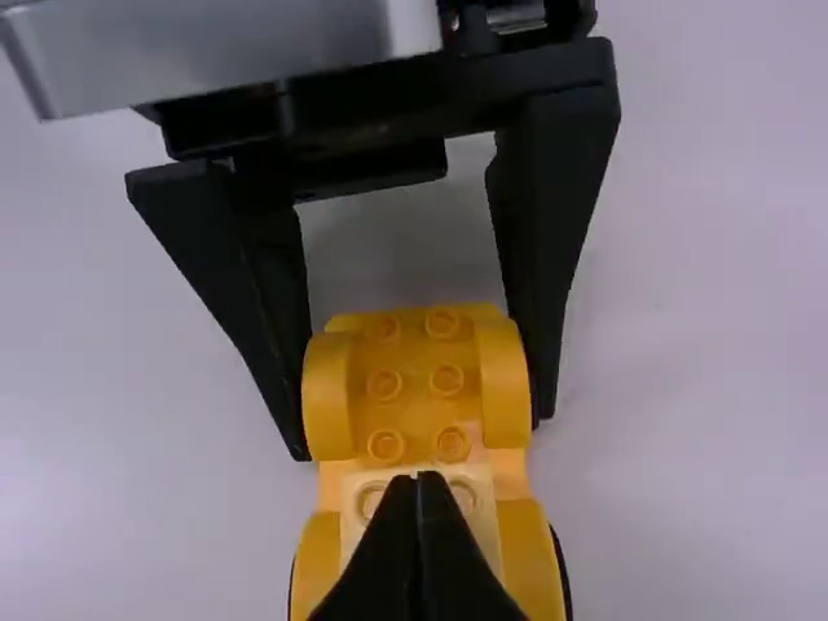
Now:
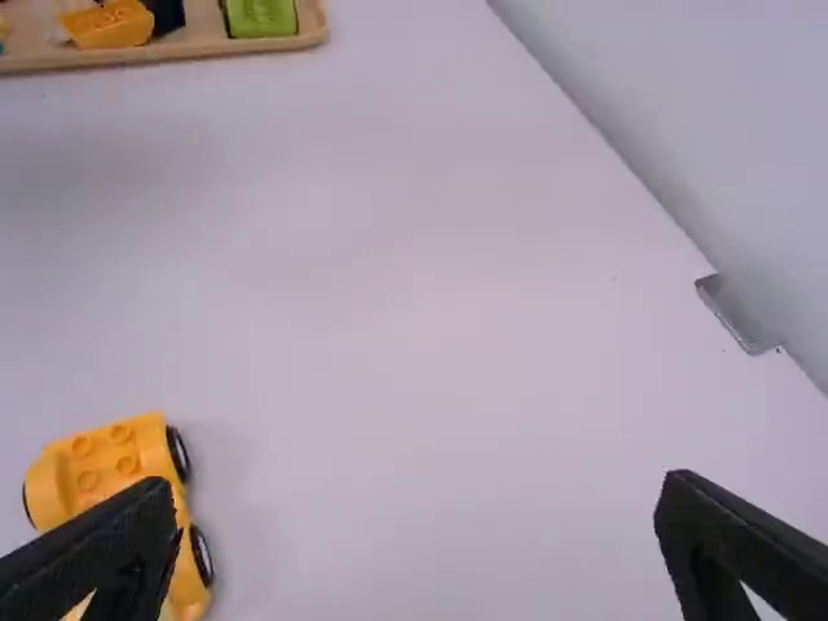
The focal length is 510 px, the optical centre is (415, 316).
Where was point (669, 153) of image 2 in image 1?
out of view
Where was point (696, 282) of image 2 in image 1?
out of view
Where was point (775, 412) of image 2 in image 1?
out of view
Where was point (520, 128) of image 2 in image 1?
out of view
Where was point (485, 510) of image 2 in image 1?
out of view
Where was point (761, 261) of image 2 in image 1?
out of view
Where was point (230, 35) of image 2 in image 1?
out of view
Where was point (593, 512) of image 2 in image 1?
out of view
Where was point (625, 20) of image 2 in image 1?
out of view
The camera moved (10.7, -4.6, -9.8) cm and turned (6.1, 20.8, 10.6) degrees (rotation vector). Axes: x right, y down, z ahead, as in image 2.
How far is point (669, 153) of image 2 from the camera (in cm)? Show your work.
Same point in image 1: out of view, so can't triangulate
Depth by eye ≈ 42.3 cm
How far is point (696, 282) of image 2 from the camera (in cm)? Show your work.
Same point in image 1: out of view, so can't triangulate
Depth by eye ≈ 37.3 cm
